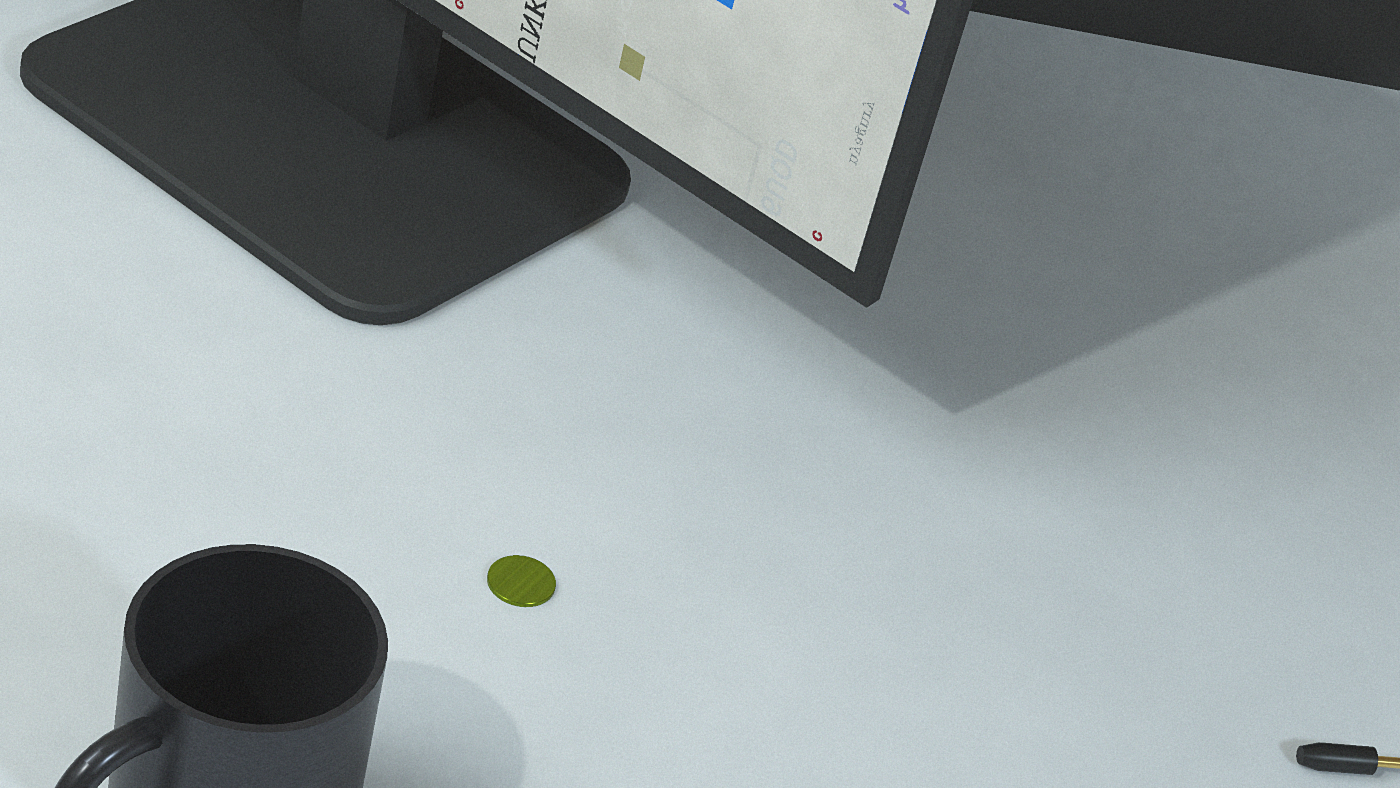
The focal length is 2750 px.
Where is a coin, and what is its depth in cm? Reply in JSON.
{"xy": [521, 581], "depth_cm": 96.6}
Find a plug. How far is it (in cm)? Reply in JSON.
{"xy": [1343, 758], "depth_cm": 97.3}
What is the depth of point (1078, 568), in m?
1.036
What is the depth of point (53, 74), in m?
1.127
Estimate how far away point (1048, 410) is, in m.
1.107
